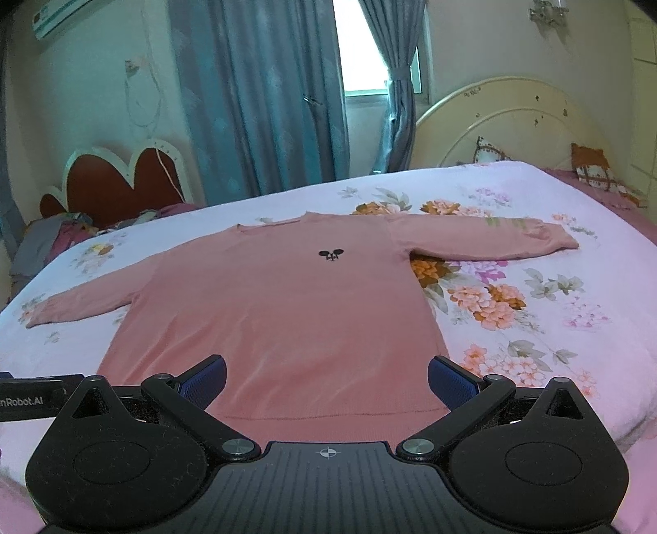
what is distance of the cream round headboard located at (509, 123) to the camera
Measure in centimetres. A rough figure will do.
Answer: Approximately 139 centimetres.
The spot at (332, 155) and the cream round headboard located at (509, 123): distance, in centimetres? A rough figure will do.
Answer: Approximately 109 centimetres.
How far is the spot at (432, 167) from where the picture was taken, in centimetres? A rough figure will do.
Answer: Approximately 159 centimetres.
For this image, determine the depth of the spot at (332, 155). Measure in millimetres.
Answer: Approximately 1514 millimetres.
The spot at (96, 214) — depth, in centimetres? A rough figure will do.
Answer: Approximately 162 centimetres.
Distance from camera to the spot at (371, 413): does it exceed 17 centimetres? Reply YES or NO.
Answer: YES.
